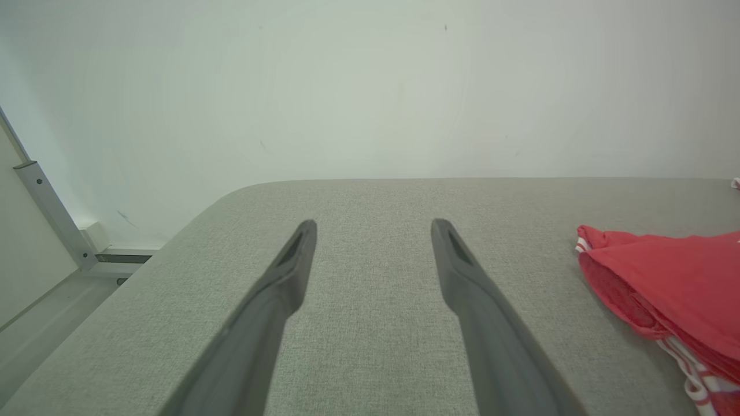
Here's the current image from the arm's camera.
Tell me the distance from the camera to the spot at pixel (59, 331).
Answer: Looks like 0.671 m.
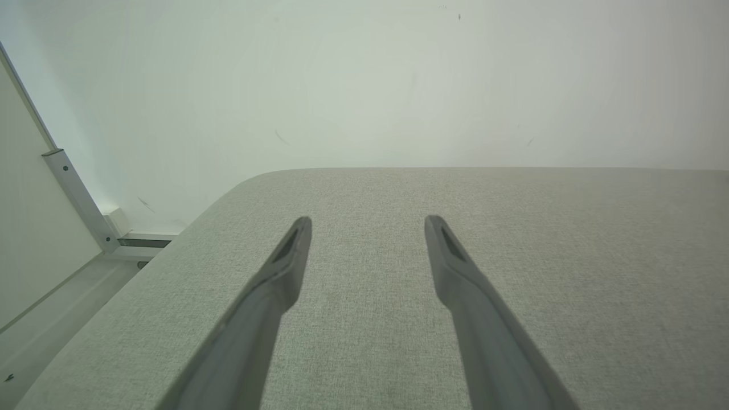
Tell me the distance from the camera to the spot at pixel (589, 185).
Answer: Looks like 0.405 m.
